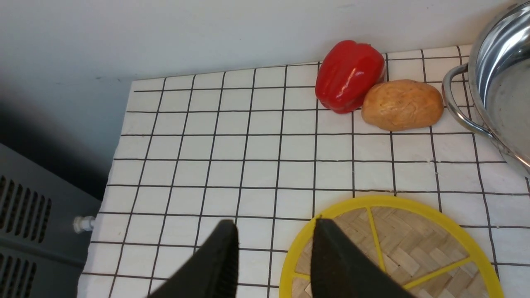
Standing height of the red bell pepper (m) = 0.073
